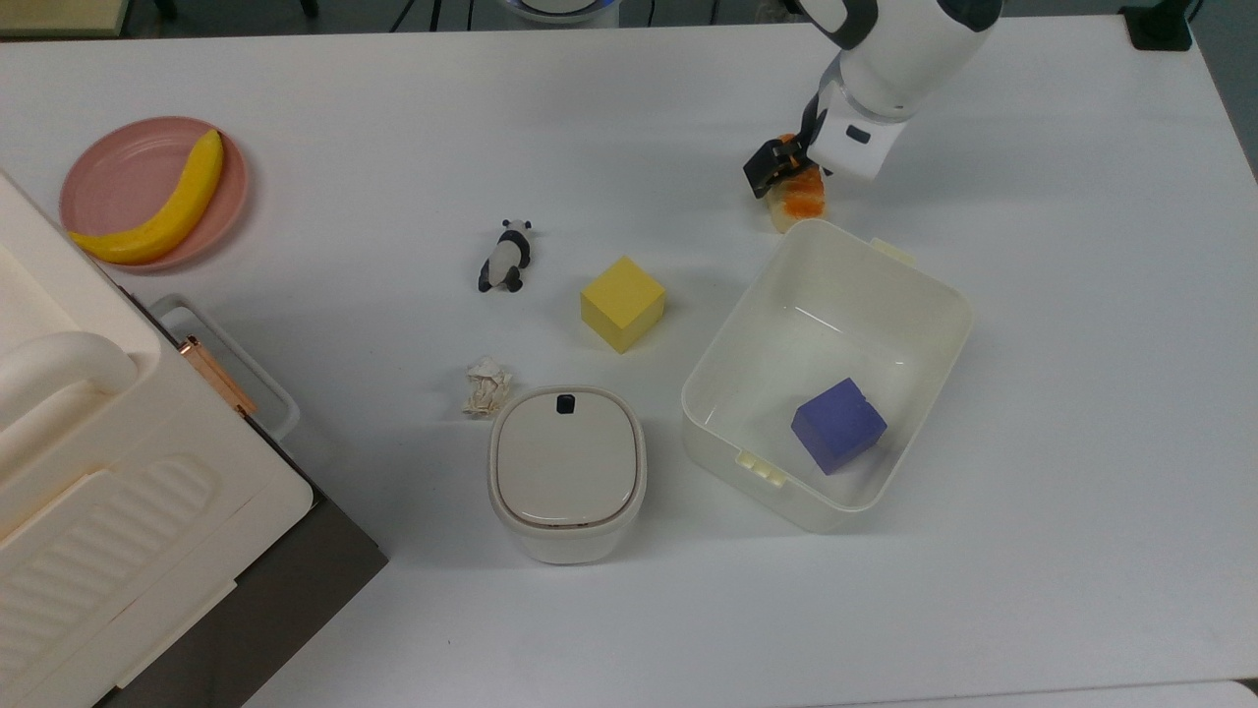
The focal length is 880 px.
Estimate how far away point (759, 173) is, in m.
0.913
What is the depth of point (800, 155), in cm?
87.8
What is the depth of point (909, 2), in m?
0.662
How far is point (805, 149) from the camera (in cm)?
87.0
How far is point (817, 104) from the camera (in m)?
0.827
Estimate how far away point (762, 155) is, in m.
0.883
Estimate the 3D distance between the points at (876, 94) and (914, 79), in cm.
4.3
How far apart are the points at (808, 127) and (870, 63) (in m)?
0.130
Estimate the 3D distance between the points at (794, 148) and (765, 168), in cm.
3.4
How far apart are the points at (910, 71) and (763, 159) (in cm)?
20.8
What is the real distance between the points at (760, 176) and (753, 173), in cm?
1.7
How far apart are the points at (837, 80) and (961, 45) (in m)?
0.122
